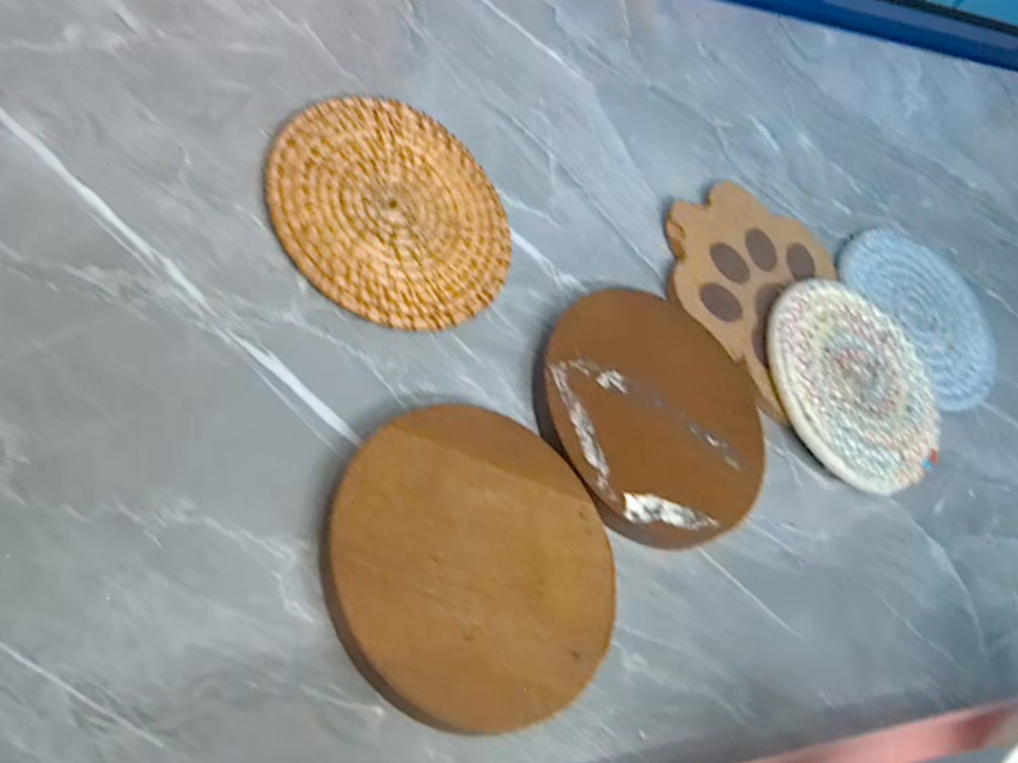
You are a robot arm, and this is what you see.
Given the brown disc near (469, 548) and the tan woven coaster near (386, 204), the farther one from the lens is the tan woven coaster.
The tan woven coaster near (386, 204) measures 107mm across.
